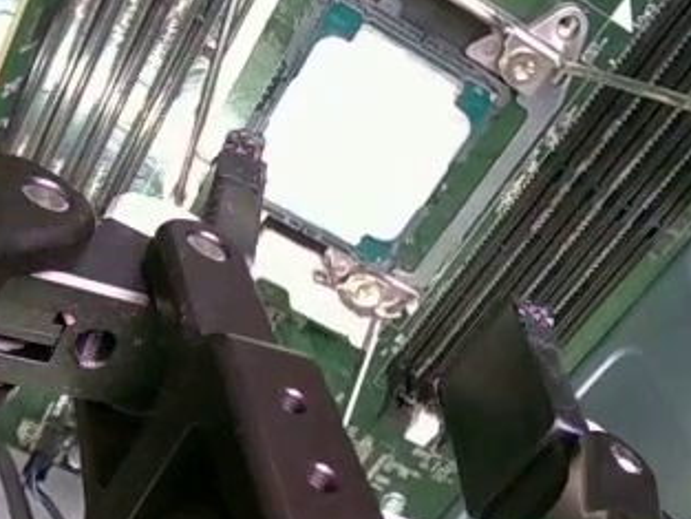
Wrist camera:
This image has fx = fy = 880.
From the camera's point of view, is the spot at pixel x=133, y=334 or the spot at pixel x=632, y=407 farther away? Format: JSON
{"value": "spot at pixel x=632, y=407"}
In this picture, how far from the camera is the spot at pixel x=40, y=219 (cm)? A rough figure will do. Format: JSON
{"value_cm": 10}
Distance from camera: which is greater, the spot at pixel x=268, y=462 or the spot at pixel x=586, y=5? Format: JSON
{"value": "spot at pixel x=586, y=5"}
